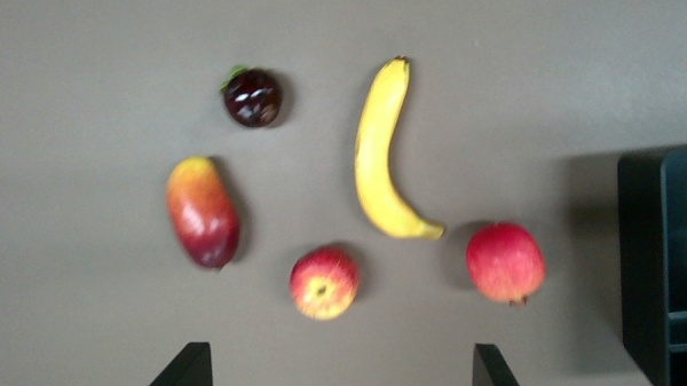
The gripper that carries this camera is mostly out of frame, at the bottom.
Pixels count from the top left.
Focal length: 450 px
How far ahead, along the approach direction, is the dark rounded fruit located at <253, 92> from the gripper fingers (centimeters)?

28.3 cm

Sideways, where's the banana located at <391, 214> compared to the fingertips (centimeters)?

right: 3.1 cm

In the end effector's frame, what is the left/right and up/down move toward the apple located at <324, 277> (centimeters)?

left: 3.6 cm, down: 4.0 cm

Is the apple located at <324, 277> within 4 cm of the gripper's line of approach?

no

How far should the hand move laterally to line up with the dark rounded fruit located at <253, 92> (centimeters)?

left: 10.4 cm

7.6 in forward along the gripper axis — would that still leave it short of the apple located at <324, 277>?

yes

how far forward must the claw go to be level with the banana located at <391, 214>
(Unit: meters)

0.298 m

